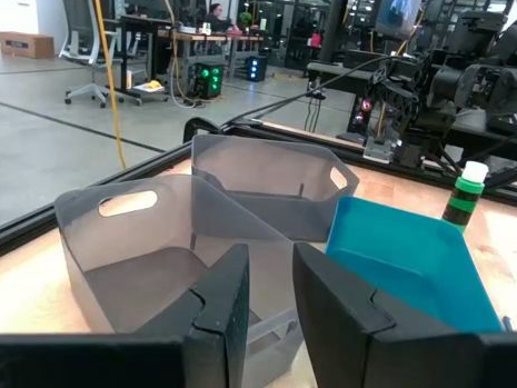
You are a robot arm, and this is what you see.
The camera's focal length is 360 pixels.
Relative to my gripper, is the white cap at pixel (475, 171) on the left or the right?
right
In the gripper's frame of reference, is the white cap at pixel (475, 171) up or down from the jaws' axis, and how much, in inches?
down by 2.3
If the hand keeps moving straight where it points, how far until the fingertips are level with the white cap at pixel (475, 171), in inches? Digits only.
11.3
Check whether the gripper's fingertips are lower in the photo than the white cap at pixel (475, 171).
yes
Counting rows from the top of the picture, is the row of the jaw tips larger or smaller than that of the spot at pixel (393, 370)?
smaller
